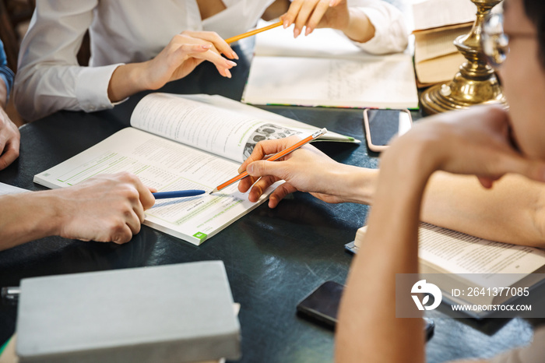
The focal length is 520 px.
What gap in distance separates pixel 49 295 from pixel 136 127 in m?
0.67

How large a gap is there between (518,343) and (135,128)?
930 mm

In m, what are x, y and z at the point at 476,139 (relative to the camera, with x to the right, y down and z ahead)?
(0.25, -0.05, 0.63)

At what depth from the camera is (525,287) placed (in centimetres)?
75

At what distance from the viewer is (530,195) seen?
2.81 feet

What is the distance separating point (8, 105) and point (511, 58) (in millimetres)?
3483

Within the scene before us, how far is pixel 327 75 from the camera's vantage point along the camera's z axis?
1508 millimetres

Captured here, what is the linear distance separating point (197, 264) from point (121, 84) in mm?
833

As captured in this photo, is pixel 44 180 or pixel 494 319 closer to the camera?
pixel 494 319

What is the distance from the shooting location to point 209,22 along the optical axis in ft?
5.80

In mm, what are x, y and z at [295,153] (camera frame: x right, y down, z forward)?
(46, -55, 1036)

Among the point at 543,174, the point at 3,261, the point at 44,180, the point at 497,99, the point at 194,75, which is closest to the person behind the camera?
the point at 543,174

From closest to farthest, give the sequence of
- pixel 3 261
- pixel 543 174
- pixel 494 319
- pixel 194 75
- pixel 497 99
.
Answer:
1. pixel 543 174
2. pixel 494 319
3. pixel 3 261
4. pixel 497 99
5. pixel 194 75

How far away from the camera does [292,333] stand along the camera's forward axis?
0.71 m

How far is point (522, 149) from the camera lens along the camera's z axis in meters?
0.63

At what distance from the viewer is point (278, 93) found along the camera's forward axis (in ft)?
4.64

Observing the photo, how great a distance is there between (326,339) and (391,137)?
0.62 metres

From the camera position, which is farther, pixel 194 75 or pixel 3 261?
pixel 194 75

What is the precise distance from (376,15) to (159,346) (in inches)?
54.1

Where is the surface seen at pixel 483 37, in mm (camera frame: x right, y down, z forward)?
(260, -177, 640)

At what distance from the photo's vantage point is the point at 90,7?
153 cm

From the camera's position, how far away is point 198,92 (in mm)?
1432
